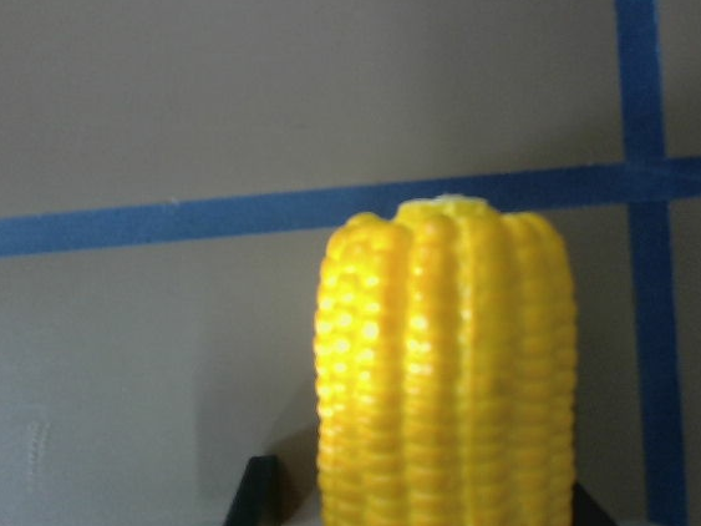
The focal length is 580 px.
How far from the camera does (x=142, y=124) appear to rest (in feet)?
0.469

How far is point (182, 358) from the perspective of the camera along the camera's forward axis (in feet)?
0.478

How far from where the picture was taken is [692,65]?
0.450 ft

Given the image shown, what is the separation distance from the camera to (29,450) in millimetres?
148

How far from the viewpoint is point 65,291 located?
0.479 feet

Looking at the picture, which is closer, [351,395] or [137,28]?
[351,395]

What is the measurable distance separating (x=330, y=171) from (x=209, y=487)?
0.282ft

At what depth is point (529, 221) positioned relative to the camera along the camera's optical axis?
10.6 cm

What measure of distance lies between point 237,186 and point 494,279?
0.073 meters

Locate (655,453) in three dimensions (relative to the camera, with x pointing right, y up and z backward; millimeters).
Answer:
(76, -47, -142)

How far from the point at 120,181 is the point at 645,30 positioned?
0.434ft

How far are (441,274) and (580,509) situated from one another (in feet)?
0.196

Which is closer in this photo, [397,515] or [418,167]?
[397,515]

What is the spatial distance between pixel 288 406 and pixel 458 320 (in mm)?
64

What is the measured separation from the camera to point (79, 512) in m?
0.149

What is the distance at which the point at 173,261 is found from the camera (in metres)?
0.144

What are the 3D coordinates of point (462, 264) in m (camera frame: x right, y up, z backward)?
(0.019, 0.000, -0.099)

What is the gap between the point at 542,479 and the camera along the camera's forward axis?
10.4 centimetres

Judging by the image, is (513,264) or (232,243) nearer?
(513,264)

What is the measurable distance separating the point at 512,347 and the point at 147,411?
0.096 metres

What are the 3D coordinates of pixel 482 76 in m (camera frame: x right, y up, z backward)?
(0.032, 0.045, -0.139)
